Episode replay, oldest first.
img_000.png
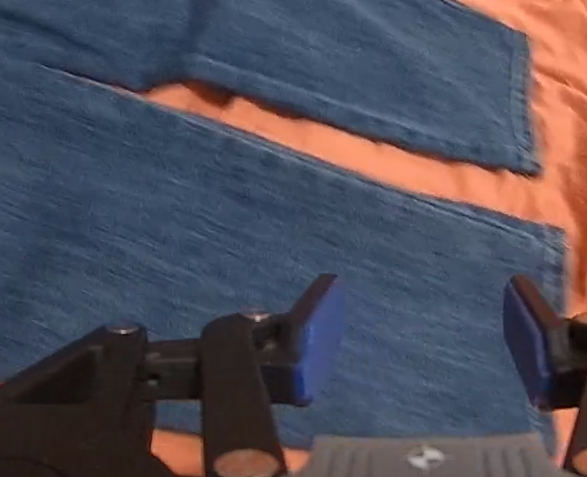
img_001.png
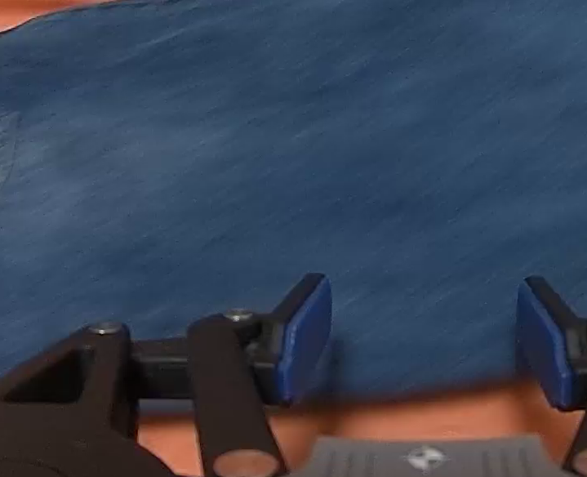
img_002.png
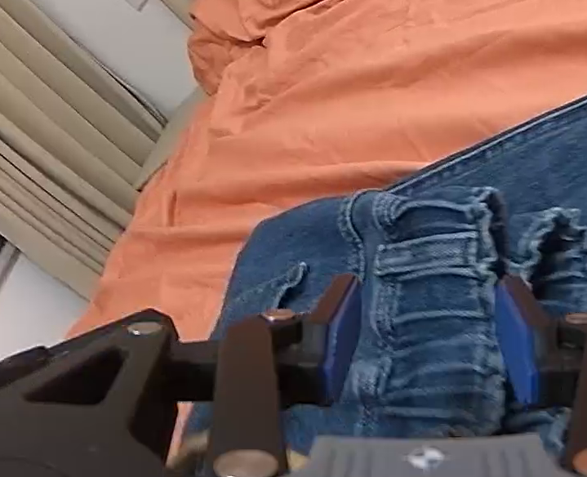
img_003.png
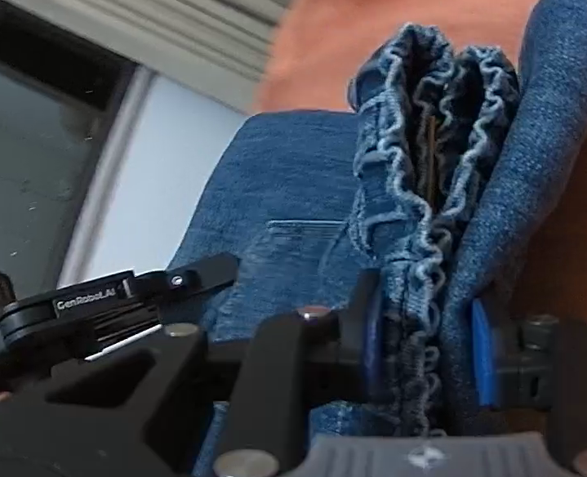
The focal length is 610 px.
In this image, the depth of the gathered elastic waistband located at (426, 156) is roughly 14.2 centimetres.
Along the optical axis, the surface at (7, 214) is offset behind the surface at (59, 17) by 32.2 centimetres.
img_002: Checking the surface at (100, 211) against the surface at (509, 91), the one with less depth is the surface at (509, 91).
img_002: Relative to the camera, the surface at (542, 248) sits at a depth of 21.9 centimetres.
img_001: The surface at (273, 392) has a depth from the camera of 9.2 centimetres.
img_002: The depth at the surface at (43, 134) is 159.0 centimetres.
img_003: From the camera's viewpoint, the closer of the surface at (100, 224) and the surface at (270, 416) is the surface at (270, 416).
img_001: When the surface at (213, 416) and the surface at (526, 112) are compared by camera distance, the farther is the surface at (526, 112).
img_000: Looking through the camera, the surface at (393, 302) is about 35.0 centimetres away.
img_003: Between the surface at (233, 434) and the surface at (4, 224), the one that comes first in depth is the surface at (233, 434).
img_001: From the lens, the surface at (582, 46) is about 24.0 centimetres away.
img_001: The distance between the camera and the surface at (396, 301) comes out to 20.3 centimetres.
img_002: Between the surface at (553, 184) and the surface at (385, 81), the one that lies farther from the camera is the surface at (385, 81).
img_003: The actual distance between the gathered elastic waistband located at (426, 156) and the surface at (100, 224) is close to 134.9 centimetres.
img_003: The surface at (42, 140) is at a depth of 167.7 centimetres.
